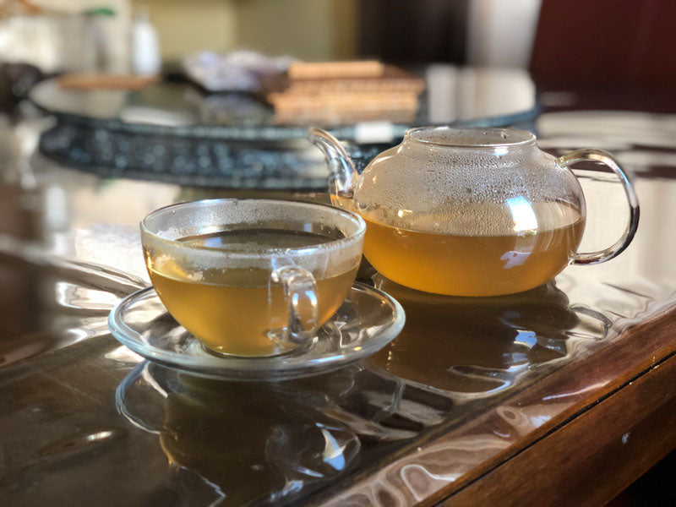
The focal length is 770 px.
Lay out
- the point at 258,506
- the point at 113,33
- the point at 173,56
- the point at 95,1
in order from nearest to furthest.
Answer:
the point at 258,506, the point at 113,33, the point at 95,1, the point at 173,56

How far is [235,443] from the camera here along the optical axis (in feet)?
0.94

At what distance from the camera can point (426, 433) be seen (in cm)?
30

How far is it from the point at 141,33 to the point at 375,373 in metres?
1.65

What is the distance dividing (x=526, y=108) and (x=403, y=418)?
899mm

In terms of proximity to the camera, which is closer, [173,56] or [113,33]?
[113,33]

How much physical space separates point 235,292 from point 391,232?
130 mm

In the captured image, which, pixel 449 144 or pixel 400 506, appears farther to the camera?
pixel 449 144

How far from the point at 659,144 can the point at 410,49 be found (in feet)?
8.01

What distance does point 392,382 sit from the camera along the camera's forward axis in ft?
1.11

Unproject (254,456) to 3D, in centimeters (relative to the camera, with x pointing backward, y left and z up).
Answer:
(-28, 3, -7)

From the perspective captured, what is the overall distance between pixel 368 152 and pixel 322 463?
1.08ft

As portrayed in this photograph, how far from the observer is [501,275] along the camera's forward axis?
1.37ft

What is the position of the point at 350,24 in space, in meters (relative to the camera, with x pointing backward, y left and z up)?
(-3.65, -0.06, 1.08)

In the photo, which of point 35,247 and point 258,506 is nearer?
point 258,506

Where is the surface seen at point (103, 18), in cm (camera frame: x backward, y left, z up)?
(-207, 63, 63)

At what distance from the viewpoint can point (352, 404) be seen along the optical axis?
0.32m

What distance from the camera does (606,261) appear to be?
491 millimetres

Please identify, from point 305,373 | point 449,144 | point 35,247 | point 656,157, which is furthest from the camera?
point 656,157

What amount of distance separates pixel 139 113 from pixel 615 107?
0.86 metres

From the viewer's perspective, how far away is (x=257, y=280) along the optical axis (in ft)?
1.04

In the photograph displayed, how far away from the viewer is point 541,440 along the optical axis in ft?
1.05

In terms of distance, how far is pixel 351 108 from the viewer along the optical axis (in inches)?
45.6
